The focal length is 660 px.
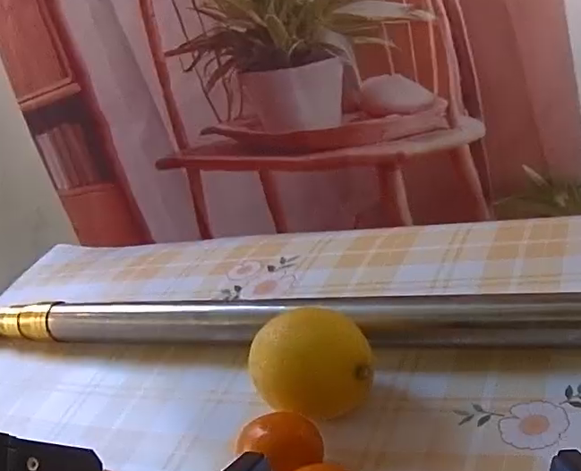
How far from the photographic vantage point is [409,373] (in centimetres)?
33.0

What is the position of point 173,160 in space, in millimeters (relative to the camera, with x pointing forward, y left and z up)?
(945, 168, 107)

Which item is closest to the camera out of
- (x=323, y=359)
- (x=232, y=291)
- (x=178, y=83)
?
(x=323, y=359)

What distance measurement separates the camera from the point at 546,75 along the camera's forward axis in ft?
2.125

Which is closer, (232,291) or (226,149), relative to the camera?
(232,291)

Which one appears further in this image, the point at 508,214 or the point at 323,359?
the point at 508,214

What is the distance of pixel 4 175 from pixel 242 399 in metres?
1.126

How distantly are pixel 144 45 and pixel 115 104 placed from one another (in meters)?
0.113

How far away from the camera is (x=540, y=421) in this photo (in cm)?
27.2

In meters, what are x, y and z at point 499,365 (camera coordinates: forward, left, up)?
(0.313, -0.101, -0.064)

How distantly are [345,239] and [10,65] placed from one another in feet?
2.504

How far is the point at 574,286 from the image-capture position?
0.348m

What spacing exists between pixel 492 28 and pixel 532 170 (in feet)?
0.554

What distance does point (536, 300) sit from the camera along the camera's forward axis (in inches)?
11.97

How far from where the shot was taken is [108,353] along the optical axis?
0.447 m

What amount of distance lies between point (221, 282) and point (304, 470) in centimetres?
24.7

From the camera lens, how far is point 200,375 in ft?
1.280

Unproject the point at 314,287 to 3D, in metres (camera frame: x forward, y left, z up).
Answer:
(0.437, -0.016, -0.034)

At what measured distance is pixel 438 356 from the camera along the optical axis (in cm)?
33.4

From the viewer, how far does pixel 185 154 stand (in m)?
0.932

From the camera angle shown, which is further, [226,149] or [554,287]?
[226,149]

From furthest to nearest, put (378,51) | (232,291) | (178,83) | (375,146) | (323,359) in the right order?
(178,83) > (375,146) > (378,51) > (232,291) > (323,359)

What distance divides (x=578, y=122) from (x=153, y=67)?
543mm
